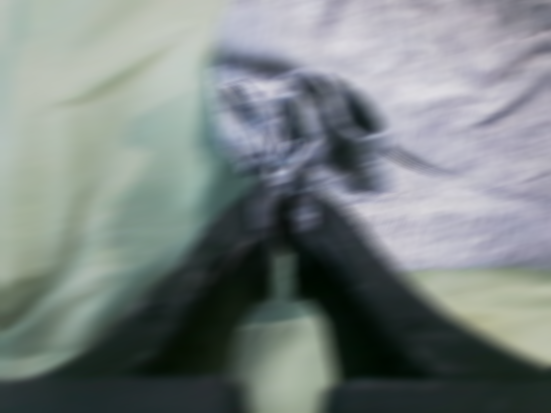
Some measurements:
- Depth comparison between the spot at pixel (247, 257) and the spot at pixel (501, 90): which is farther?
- The spot at pixel (501, 90)
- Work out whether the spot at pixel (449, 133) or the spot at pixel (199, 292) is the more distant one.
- The spot at pixel (449, 133)
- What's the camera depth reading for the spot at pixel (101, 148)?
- About 0.154 m
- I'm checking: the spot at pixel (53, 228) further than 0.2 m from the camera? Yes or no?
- No
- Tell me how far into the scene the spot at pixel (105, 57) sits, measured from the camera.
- About 0.164 m
